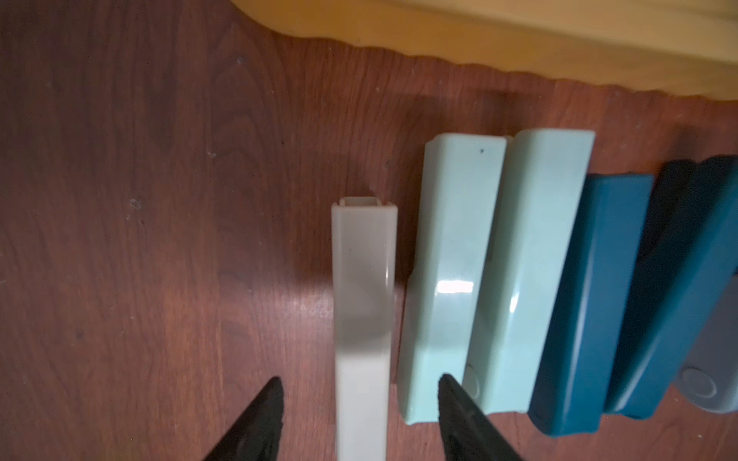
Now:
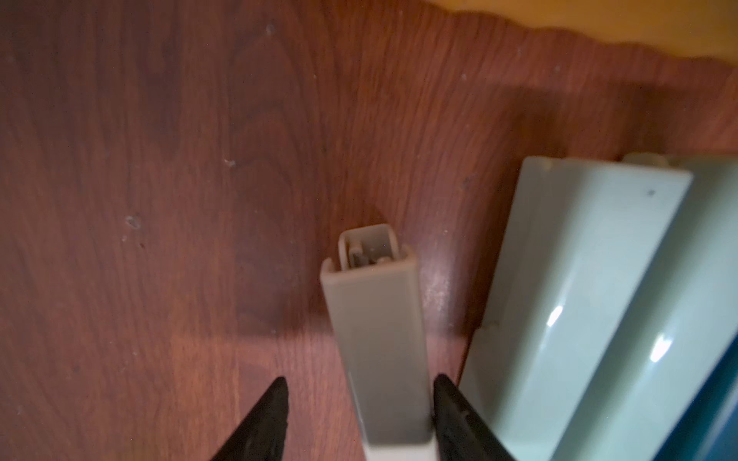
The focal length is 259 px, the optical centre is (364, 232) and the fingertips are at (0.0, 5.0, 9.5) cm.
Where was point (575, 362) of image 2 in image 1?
[464, 280]
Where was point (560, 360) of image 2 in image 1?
[453, 278]
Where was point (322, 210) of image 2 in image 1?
[283, 188]
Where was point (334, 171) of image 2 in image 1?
[291, 158]
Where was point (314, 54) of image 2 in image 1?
[271, 77]
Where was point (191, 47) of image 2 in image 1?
[183, 73]
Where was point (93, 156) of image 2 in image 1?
[106, 153]
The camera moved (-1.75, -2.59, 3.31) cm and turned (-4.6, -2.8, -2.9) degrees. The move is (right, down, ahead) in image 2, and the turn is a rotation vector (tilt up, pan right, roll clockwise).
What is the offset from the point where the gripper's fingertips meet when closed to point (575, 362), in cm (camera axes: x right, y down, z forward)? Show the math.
In image 1: (464, 280)
Lens distortion: small
With the camera's turn undone = (464, 280) rotated by (4.6, 2.8, 2.9) degrees = (475, 265)
Disparity in x = 475 - 575 = -100 px
Pixels from centre = 475 - 364 = 111 px
Depth = (focal length * move right - pixels from centre * move ahead) / disparity = (259 * (-1.75) - 111 * 3.31) / (-100) = (-453.25 - 367.41) / (-100) = -820.66 / (-100) = 8.2 cm
Right of the camera: about 6.7 cm
Down from the camera: about 3.9 cm
From the fingertips = (right, down, depth) - fingertips = (6.7, 3.9, 8.2) - (0.0, 5.0, 9.5) = (6.7, -1.1, -1.3) cm
Would closing now pinch that exact spot? no
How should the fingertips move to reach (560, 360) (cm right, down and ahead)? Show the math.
In image 1: (453, 278)
Lens distortion: small
With the camera's turn undone = (453, 278) rotated by (4.6, 2.8, 2.9) degrees = (464, 262)
Disparity in y = 262 - 360 = -98 px
Pixels from centre = 262 - 232 = 30 px
Depth = (focal length * move down - pixels from centre * move ahead) / disparity = (259 * (-2.59) - 30 * 3.31) / (-98) = (-670.81 - 99.3) / (-98) = -770.11 / (-98) = 7.9 cm
Right of the camera: about 6.0 cm
Down from the camera: about 3.6 cm
From the fingertips = (right, down, depth) - fingertips = (6.0, 3.6, 7.9) - (0.0, 5.0, 9.5) = (6.0, -1.4, -1.6) cm
Would closing now pinch that exact spot? no
